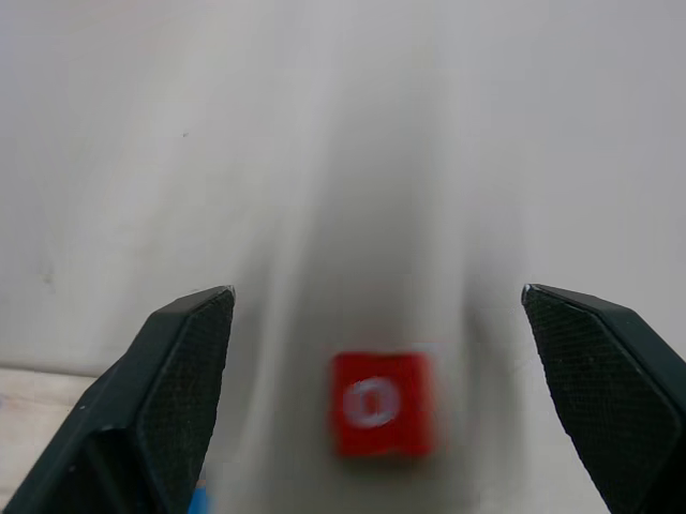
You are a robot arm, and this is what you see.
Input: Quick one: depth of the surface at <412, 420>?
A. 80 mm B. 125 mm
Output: B.
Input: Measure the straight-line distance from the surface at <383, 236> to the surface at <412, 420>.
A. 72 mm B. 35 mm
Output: A.
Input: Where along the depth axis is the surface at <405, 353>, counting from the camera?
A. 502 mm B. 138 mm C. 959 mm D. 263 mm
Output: B.
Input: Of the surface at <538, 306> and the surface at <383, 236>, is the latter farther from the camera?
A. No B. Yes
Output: B.
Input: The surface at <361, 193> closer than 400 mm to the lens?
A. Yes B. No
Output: A.
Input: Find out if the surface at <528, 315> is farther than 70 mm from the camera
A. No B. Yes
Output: B.
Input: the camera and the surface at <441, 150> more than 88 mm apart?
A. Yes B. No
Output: A.
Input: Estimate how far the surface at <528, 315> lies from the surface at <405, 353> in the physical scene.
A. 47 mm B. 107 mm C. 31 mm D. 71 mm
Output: A.
